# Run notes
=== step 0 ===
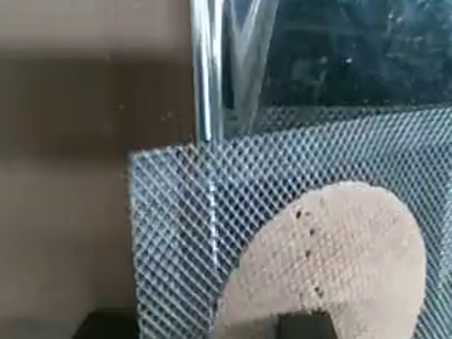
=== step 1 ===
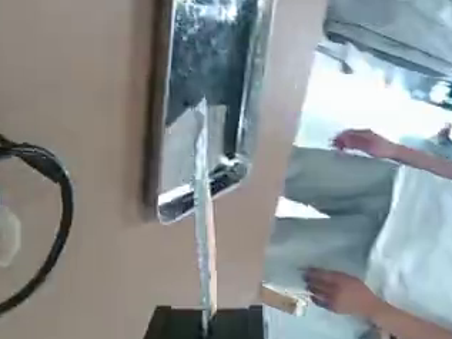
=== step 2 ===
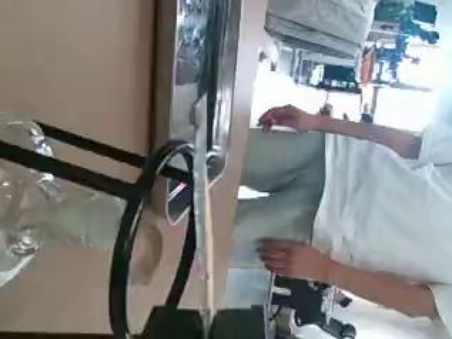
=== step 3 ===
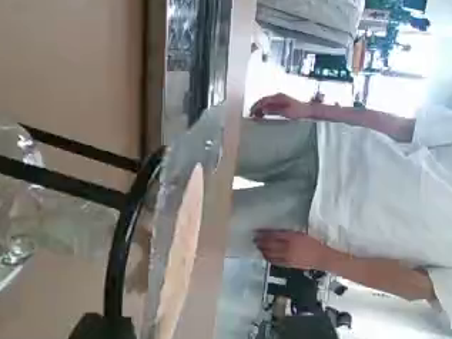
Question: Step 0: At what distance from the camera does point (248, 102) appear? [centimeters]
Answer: 16.0cm

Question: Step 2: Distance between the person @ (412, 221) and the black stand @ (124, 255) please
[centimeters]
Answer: 107.4cm

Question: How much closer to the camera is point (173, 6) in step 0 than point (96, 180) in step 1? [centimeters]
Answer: 33.2cm

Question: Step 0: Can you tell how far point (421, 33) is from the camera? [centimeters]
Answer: 17.0cm

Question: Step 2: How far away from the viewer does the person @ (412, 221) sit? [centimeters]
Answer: 115.6cm

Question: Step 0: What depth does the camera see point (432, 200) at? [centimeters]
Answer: 17.3cm

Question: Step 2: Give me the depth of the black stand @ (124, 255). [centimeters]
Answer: 17.4cm

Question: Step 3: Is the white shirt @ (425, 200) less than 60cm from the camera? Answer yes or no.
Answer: no

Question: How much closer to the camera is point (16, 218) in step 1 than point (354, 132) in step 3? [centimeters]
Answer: 87.4cm

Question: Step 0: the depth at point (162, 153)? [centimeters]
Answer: 13.4cm

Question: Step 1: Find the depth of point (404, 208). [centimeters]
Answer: 116.8cm

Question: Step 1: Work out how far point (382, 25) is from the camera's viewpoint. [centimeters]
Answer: 163.6cm

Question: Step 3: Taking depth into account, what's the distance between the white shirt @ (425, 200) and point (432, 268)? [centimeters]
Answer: 15.3cm

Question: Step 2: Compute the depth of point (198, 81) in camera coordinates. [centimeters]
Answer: 60.4cm

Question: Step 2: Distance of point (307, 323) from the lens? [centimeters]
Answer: 535.5cm

